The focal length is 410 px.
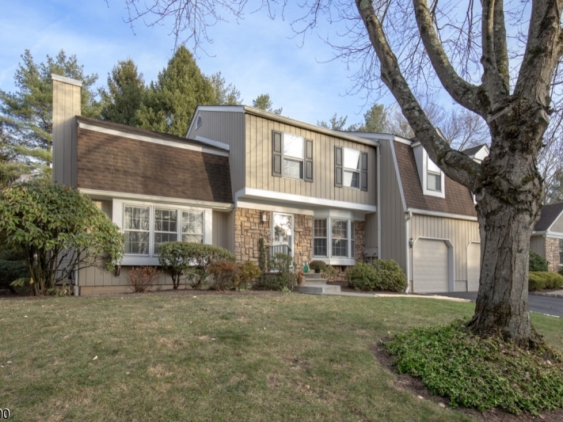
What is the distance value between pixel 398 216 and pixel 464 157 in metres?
8.52

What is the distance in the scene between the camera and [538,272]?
17.2 meters

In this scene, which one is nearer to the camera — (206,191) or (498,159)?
(498,159)

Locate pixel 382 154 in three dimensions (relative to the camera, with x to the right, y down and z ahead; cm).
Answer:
(362, -202, 1484)

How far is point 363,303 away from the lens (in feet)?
29.0

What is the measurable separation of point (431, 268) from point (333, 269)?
3760 mm

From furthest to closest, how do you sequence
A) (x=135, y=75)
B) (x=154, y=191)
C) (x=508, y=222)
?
(x=135, y=75) → (x=154, y=191) → (x=508, y=222)

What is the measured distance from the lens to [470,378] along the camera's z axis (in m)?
4.39

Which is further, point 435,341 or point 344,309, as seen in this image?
point 344,309

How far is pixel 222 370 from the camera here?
13.9 feet

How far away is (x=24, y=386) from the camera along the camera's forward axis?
144 inches

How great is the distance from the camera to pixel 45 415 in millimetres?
3243

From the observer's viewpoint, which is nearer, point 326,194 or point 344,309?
point 344,309

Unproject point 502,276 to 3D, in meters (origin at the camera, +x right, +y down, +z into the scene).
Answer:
(2.73, 0.81, 5.12)

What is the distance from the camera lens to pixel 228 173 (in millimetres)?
12789

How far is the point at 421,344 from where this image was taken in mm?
5146

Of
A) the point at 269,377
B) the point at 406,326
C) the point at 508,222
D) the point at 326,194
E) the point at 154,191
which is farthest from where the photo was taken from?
the point at 326,194

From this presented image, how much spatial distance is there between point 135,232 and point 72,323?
5.46m

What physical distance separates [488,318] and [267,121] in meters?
8.91

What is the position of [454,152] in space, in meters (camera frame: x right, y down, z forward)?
(2.36, -0.80, 5.66)

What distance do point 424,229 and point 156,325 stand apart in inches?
431

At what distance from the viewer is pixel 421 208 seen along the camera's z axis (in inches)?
554

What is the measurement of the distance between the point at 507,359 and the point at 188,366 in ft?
11.7
